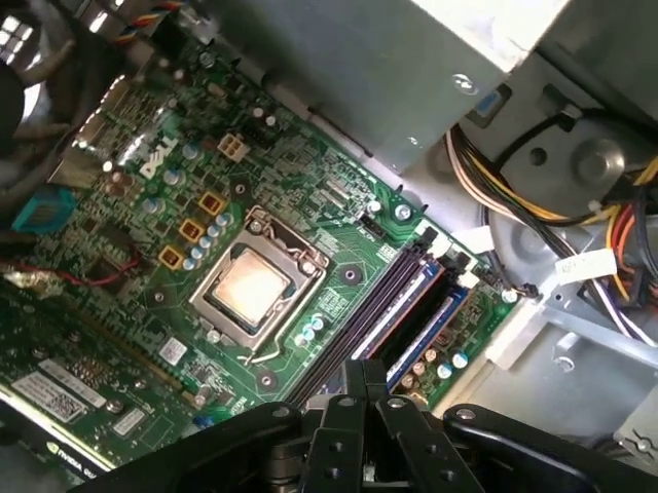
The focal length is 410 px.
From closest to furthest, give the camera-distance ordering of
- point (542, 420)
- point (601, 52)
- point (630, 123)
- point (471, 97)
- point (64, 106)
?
point (471, 97) → point (64, 106) → point (601, 52) → point (630, 123) → point (542, 420)

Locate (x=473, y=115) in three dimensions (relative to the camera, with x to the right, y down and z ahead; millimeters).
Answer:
(78, -74, 220)

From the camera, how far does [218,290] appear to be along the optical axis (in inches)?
8.56

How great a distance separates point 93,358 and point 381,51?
0.189 meters

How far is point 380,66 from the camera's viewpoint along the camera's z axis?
0.110 meters

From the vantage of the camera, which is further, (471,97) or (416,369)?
(416,369)

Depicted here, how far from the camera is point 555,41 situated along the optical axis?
0.207 meters

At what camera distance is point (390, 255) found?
0.218 m

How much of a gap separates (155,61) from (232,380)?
17.2cm

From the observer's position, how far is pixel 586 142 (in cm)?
22.0

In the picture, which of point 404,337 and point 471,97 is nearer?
point 471,97

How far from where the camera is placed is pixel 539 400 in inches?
9.32

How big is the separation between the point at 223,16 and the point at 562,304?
8.79 inches

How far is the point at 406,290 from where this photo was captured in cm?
20.6

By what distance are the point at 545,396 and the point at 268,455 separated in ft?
0.653

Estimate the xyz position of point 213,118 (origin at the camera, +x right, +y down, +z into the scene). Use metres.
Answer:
(-0.062, -0.071, 0.217)

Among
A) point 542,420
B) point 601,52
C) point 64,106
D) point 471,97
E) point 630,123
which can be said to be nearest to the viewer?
point 471,97

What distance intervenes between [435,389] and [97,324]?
18.9 cm

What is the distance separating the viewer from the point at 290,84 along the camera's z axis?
0.697 feet

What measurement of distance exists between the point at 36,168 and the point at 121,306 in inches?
3.42

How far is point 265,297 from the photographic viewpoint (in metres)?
0.216

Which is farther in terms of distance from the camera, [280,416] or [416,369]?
[416,369]

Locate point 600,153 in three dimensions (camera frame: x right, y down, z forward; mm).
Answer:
(149, -53, 220)
